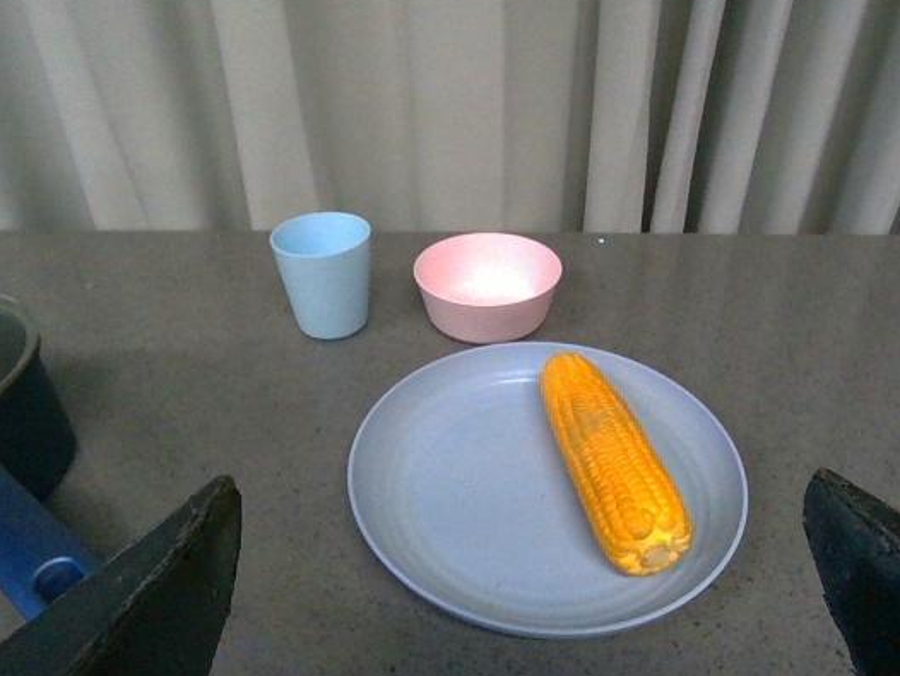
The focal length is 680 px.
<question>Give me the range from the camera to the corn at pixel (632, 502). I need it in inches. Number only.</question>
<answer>13.4</answer>
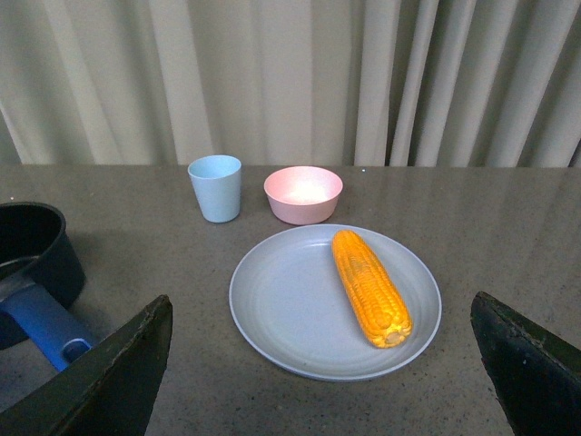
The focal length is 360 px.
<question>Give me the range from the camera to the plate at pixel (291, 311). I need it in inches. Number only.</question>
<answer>15.6</answer>
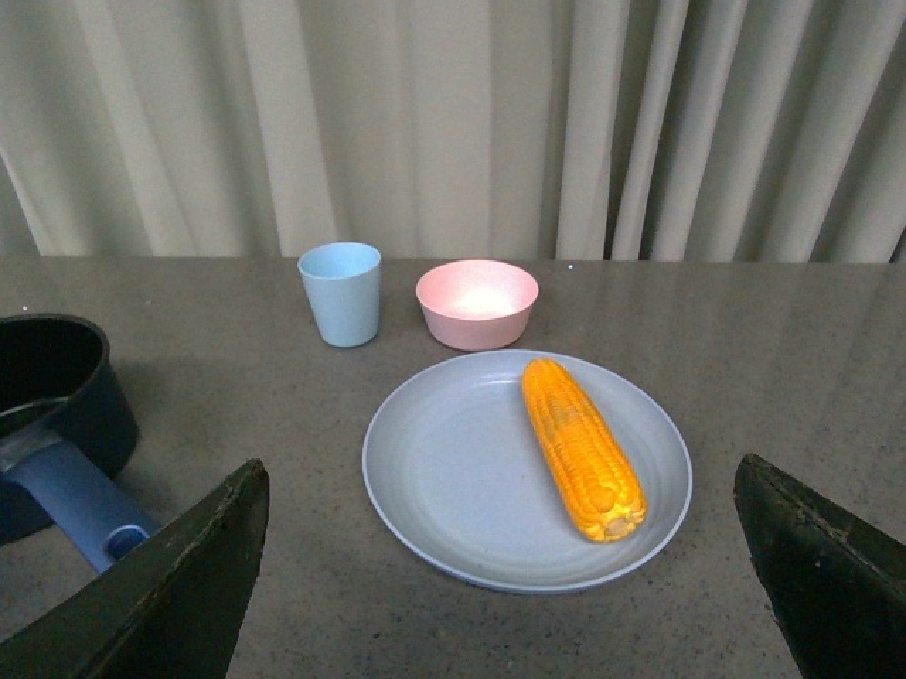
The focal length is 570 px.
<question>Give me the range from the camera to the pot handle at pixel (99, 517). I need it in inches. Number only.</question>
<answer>10.9</answer>
